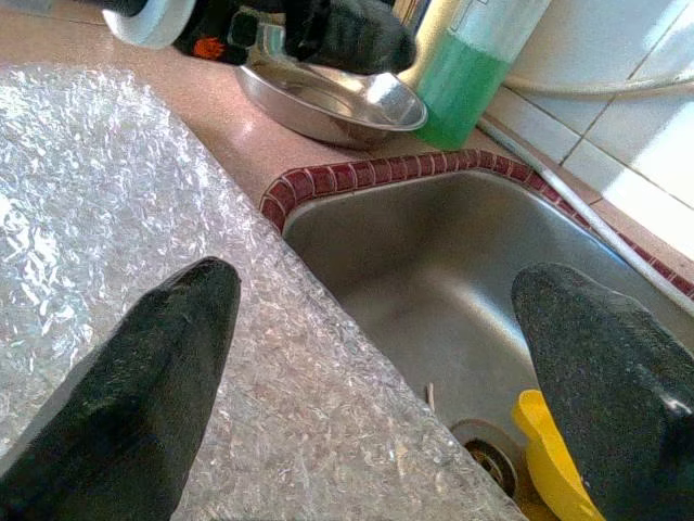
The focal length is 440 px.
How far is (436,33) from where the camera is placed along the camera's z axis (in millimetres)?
352

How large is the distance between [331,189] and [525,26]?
0.194m

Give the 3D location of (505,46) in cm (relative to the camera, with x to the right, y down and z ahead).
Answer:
(11.9, -15.7, 32.4)

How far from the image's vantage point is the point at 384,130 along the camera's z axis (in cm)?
29.4

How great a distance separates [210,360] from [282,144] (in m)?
0.220

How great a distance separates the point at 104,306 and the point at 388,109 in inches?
11.96

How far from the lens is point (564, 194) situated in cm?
40.4

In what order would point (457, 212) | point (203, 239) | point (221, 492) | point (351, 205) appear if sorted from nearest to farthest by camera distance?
1. point (221, 492)
2. point (203, 239)
3. point (351, 205)
4. point (457, 212)

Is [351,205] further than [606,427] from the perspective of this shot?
Yes

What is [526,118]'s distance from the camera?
1.604 ft

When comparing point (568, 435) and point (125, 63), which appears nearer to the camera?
point (568, 435)

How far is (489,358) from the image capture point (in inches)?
16.88

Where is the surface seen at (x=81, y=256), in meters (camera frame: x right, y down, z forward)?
(-0.084, 0.000, 0.137)

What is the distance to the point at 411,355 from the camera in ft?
1.313

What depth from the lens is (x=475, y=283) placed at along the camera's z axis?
1.514ft

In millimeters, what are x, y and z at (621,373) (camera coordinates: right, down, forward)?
(42, 18, 66)

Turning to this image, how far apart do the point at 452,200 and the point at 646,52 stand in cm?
22.8

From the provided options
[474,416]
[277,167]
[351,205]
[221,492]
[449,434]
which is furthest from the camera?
[474,416]

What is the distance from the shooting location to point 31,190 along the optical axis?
0.151m

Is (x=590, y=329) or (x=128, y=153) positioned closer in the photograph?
(x=590, y=329)

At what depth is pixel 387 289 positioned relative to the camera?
0.425 metres

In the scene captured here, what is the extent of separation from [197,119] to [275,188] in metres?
0.072

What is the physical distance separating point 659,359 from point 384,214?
0.933 feet
